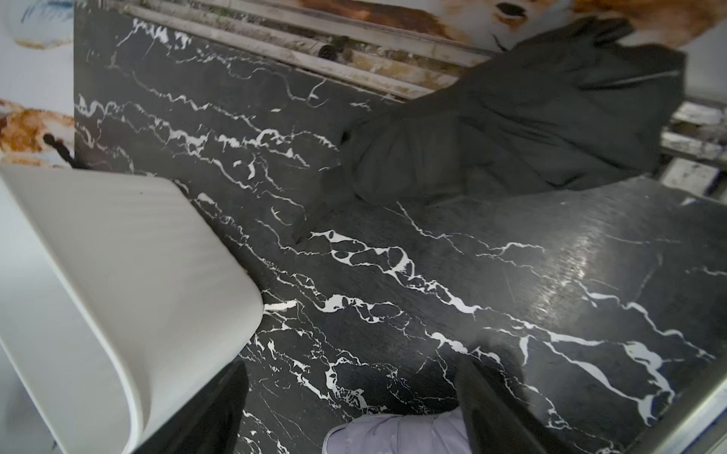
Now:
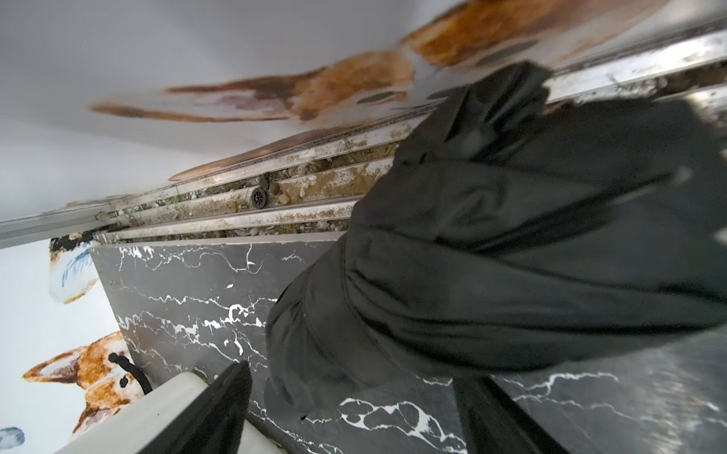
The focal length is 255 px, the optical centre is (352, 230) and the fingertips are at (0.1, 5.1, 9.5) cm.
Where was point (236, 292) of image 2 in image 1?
[279, 118]
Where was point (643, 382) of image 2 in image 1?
[555, 255]
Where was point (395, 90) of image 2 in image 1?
[526, 11]
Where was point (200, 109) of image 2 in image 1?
out of view
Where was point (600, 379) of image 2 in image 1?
[535, 249]
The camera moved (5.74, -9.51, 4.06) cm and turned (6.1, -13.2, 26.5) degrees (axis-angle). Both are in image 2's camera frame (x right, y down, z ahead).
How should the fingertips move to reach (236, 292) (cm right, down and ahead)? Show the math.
Match in image 1: (279, 118)
Lens distortion: small, but non-square pixels can throw off triangulation
Depth ≈ 22.1 cm
Right of the camera ≈ -10.1 cm
Down from the camera ≈ 5.1 cm
Offset = (right, down, depth) - fingertips = (-10.1, 5.1, 22.1) - (0.1, 5.1, 9.5) = (-10.2, 0.0, 12.6) cm
Between the fingers? no
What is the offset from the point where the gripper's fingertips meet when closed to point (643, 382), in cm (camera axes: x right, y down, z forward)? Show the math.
Match in image 1: (555, 255)
Lens distortion: small
With the camera's turn undone = (555, 255) rotated by (-6.1, 13.2, -26.5) degrees = (665, 158)
Disparity in y = 158 - 382 = -224 px
Pixels from centre = 158 - 230 = -72 px
Depth = (focal length × move down - pixels from centre × move ahead) / disparity = (255 × (-9.51) - (-72) × 4.06) / (-224) = (-2425.05 - (-292.32)) / (-224) = -2132.73 / (-224) = 9.5 cm
Right of the camera ≈ 10.8 cm
Down from the camera ≈ 5.3 cm
Offset = (right, down, depth) - fingertips = (10.8, 5.3, 9.5) - (0.1, 5.1, 9.5) = (10.7, 0.2, 0.0) cm
Between the fingers? no
